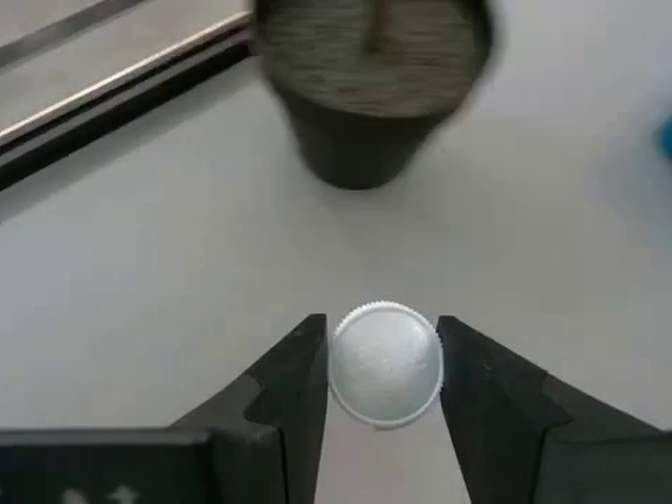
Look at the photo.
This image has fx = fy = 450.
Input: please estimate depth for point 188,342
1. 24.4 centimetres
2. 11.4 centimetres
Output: 1. 24.4 centimetres
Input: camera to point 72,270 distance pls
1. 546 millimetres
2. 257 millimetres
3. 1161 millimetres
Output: 2. 257 millimetres
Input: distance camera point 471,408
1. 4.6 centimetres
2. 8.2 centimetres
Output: 2. 8.2 centimetres
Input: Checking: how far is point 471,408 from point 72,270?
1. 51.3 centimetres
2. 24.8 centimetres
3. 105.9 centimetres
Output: 2. 24.8 centimetres
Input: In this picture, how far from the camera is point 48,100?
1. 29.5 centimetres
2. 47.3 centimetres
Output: 1. 29.5 centimetres
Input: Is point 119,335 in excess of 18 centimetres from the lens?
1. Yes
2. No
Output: 1. Yes
